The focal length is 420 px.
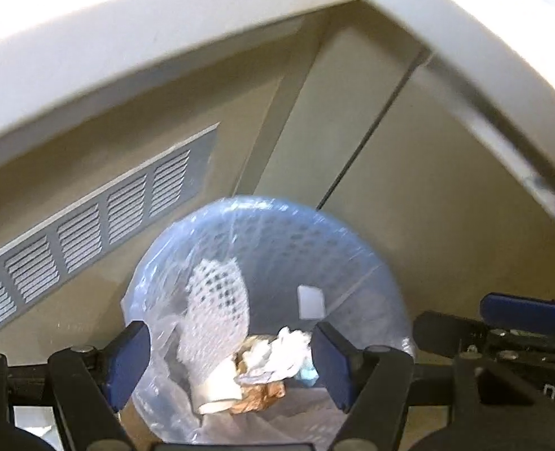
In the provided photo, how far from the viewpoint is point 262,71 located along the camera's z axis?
0.274 m

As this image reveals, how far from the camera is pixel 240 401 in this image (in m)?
0.369

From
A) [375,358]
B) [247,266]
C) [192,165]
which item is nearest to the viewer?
[375,358]

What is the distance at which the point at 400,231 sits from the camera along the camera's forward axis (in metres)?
0.360

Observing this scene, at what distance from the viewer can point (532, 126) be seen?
0.214 meters

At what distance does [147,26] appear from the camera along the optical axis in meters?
0.133

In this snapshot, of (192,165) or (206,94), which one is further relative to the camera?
(192,165)

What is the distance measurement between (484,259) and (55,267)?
0.316 meters

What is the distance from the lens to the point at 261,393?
38.6 cm

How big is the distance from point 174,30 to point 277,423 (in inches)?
13.78

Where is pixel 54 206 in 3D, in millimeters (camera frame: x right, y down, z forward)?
(-119, -10, 203)

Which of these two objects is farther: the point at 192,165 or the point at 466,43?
the point at 192,165

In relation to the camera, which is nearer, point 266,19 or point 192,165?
point 266,19

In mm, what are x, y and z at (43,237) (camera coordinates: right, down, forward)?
(-131, 6, 212)

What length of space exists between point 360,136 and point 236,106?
0.112m

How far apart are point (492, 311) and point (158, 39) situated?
8.11 inches

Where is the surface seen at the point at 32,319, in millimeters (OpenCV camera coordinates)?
(-175, 69, 262)

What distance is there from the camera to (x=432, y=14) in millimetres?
220

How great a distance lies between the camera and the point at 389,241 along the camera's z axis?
37.5cm

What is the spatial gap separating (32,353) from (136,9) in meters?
0.293

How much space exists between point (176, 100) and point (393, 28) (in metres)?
0.160

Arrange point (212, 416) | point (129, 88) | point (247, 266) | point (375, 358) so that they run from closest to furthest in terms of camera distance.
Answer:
point (375, 358) < point (129, 88) < point (212, 416) < point (247, 266)

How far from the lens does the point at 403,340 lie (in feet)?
1.169
